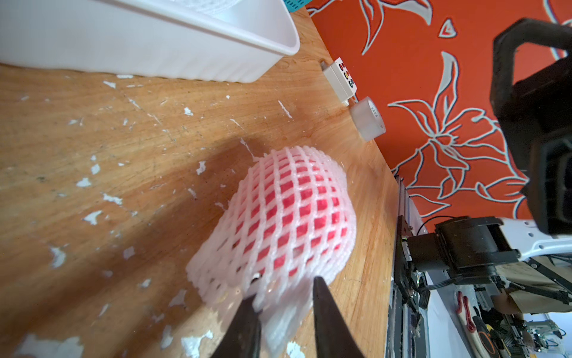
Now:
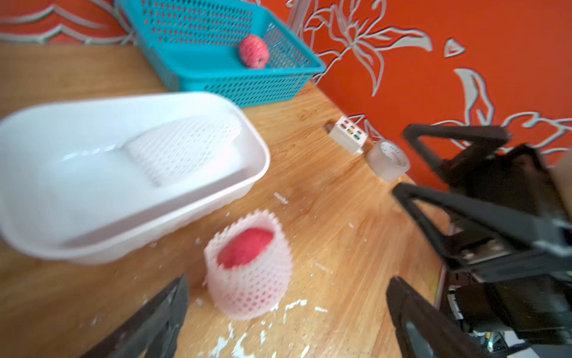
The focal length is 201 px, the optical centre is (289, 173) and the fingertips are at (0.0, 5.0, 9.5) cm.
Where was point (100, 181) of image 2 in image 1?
out of view
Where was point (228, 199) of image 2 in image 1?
[235, 73]
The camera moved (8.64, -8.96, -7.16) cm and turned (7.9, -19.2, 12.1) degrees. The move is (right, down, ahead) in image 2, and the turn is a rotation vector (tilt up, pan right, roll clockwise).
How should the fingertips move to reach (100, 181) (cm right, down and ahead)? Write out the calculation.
Match in image 1: out of view, so can't triangulate
Depth ≈ 23.7 cm
Right of the camera = (x − centre x) × depth ÷ focal length = (100 − 289) × 23.7 ÷ 201 = -22.3 cm
Down from the camera = (y − centre y) × depth ÷ focal length = (181 − 173) × 23.7 ÷ 201 = 0.9 cm
Offset = (right, down, depth) − fingertips = (-22.3, 0.9, 23.7) − (0.0, 5.0, 9.5) = (-22.3, -4.1, 14.2) cm
Between the fingers? no
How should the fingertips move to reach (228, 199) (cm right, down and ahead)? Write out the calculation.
Match in image 1: (235, 73)
Lens distortion: small
Corrected for the turn = (235, 73) rotated by (-7.9, 19.2, -12.1) degrees = (289, 114)
Disparity in y = 114 − 199 = -85 px
Pixels from centre = 114 − 173 = -59 px
Depth = (focal length × move down − pixels from centre × move ahead) ÷ disparity = (201 × (-8.96) − (-59) × (-7.16)) ÷ (-85) = (-1800.96 − 422.44) ÷ (-85) = -2223.4 ÷ (-85) = 26.2 cm
Right of the camera ≈ -8.0 cm
Down from the camera ≈ 3.2 cm
Offset = (right, down, depth) − fingertips = (-8.0, 3.2, 26.2) − (0.0, 5.0, 9.5) = (-8.0, -1.8, 16.7) cm
Between the fingers? no
